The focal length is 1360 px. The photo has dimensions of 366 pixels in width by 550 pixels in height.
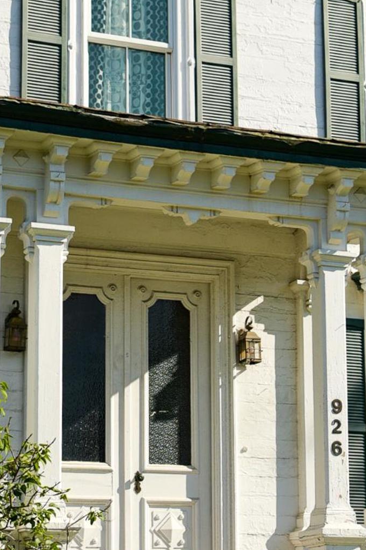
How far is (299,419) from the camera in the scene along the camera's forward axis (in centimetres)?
1200

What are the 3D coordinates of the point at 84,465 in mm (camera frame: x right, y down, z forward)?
(-820, 1586, 11280)

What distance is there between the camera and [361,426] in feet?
40.1

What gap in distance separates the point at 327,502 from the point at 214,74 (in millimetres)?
4163

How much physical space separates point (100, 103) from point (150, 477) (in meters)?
3.31

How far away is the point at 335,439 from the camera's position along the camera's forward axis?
35.1 ft

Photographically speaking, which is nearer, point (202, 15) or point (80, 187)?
point (80, 187)

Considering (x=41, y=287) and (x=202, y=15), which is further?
(x=202, y=15)

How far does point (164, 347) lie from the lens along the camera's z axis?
38.9 feet

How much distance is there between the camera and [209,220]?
12.0 meters

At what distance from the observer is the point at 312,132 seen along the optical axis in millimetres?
12765

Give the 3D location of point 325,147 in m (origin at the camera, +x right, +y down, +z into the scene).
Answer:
(1.10, -0.98, 10.65)

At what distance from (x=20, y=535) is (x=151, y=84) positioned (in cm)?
469

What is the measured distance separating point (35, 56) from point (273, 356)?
3.34 metres

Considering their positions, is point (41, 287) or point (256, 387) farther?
point (256, 387)

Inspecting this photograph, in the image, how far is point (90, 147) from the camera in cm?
1024

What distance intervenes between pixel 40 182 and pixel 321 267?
2.44 metres

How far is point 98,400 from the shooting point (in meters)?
11.5

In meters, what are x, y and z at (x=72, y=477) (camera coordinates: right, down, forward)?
(-0.92, 1.69, 11.27)

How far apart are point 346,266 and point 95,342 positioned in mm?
2223

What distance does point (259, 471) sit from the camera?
38.7 ft
